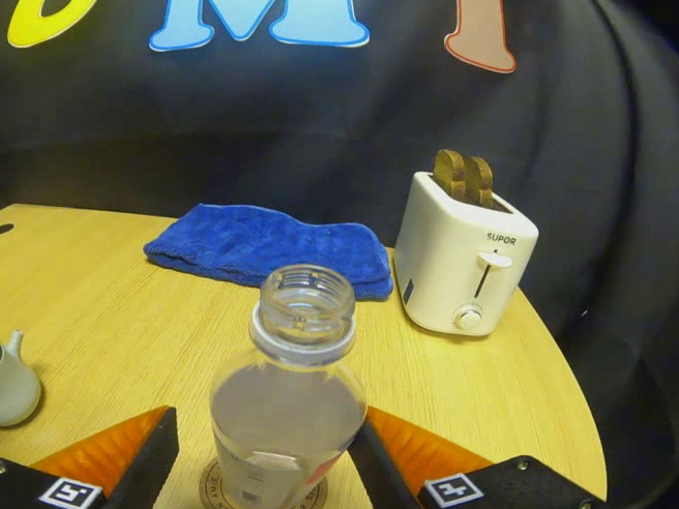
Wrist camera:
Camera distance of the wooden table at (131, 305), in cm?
Approximately 30.9 cm
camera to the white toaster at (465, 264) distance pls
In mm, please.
Approximately 305 mm
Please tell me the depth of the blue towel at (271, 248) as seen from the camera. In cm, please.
Approximately 42.8 cm
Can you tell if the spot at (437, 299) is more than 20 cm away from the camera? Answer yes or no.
Yes
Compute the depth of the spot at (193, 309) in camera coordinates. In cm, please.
Approximately 32.7 cm
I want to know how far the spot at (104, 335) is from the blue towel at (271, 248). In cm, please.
Approximately 24.3 cm
